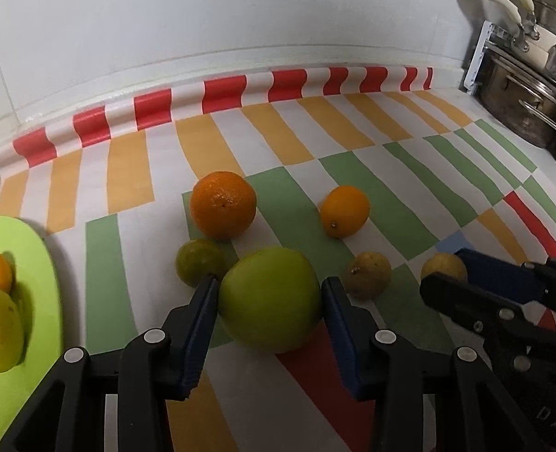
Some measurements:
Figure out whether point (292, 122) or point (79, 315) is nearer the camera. point (79, 315)
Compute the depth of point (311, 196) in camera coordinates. 21.0 cm
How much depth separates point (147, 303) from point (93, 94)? 7.0 cm
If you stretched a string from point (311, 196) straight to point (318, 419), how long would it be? 15.2 cm
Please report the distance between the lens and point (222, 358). 13.3 cm
